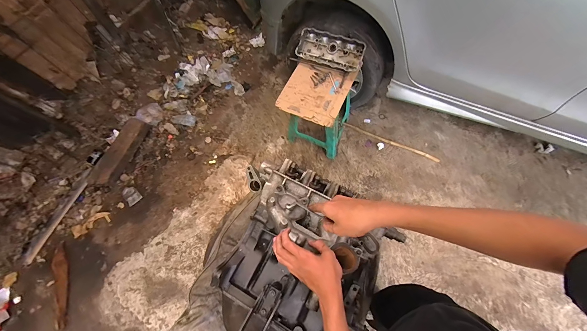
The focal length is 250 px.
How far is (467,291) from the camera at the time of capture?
1.22 meters

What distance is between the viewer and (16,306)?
1.22m

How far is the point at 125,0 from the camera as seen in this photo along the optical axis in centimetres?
137.0

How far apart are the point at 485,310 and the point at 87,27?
95.43 inches

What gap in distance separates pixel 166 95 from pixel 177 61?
0.26 meters

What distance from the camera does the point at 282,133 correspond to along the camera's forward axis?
5.291 ft

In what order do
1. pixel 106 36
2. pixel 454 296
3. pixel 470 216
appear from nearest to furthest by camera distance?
pixel 470 216 < pixel 454 296 < pixel 106 36

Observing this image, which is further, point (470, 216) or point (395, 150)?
point (395, 150)

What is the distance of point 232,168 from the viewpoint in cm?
152.3

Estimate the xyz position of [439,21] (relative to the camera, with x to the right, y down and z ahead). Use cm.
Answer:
(56.7, -55.9, 96.5)

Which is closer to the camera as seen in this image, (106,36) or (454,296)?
(454,296)

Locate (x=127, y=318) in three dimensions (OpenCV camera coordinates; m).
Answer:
(-0.810, 0.749, 1.215)

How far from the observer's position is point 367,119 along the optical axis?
5.249ft

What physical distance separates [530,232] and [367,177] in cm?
117.4

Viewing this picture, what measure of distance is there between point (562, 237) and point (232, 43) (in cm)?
193.8

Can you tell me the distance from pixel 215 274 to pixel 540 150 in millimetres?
1895

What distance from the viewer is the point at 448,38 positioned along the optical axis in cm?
101.1

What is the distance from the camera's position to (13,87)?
108.9 cm

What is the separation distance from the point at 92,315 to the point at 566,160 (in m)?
2.69

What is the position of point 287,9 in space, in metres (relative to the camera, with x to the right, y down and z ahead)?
(-0.034, -0.959, 1.526)

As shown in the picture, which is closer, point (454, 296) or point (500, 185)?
point (454, 296)

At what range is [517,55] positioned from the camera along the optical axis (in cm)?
95.3

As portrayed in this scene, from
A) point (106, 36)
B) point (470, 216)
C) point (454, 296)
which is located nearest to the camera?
point (470, 216)
